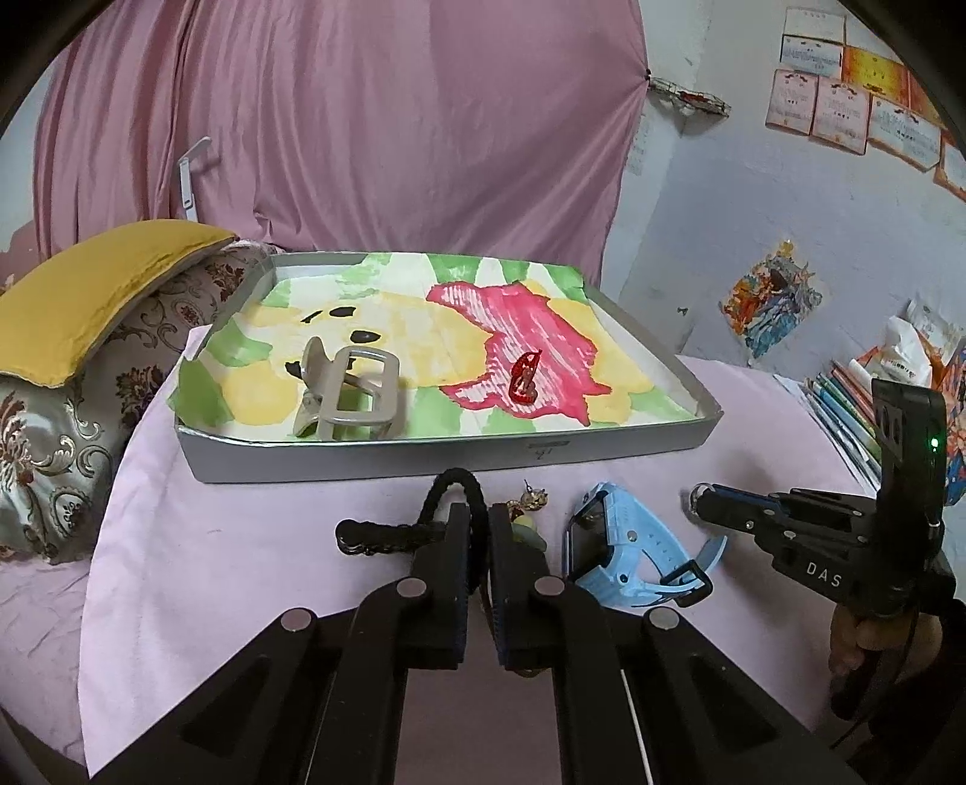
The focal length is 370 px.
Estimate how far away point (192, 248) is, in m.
0.473
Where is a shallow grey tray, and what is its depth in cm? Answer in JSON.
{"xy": [375, 453], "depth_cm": 15.8}
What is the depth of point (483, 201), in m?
1.117
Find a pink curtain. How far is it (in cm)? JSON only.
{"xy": [362, 121], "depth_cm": 83.9}
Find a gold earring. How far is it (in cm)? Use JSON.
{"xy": [526, 506], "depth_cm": 18.6}
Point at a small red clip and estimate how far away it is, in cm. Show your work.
Location: (525, 378)
Edge pixels: (521, 405), (526, 352)
Span in pixels = sqrt((526 - 521)^2 + (405 - 352)^2) = 53 px
Actual span ≈ 3.7 cm
Depth = focal length * actual span / span in pixels = 370 * 3.7 / 53 = 25.8 cm
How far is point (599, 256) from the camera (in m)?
1.337
